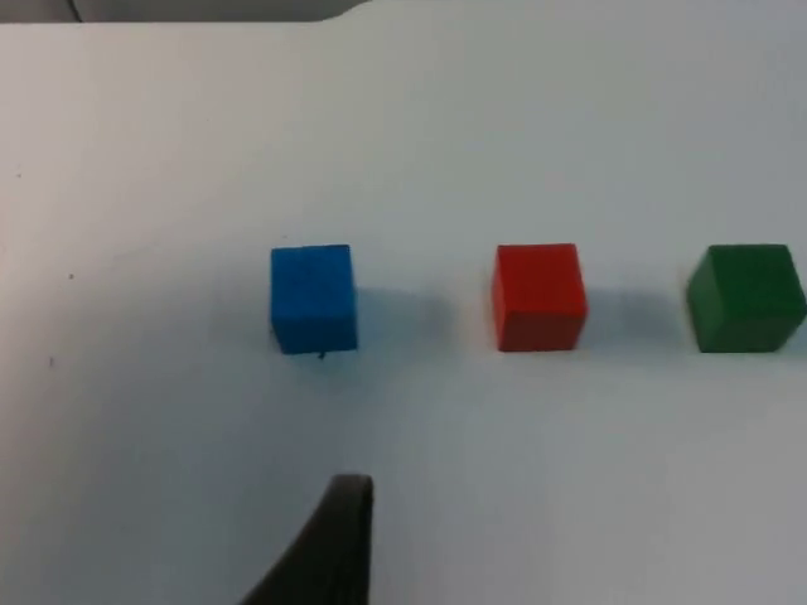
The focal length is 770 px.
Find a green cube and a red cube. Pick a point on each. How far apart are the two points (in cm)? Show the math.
Green cube: pixel (744, 296), depth ≈ 44.6 cm
Red cube: pixel (541, 296), depth ≈ 45.0 cm
Difference in the image plane ≈ 11.5 cm
Depth difference = 45.0 - 44.6 = 0.4 cm
Distance = sqrt(difference in the image plane^2 + depth difference^2) = sqrt(11.5^2 + 0.4^2) = 11.5 cm
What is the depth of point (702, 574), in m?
0.414
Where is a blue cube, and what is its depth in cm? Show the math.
Pixel: (313, 299)
Edges: (309, 245), (315, 352)
Size in the image = sqrt((315 - 309)^2 + (352 - 245)^2) = 107 px
True size ≈ 6.8 cm
Distance = focal length * true size / size in the image = 770 * 6.8 / 107 = 48.9 cm
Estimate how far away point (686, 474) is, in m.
0.443
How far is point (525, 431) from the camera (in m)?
0.459
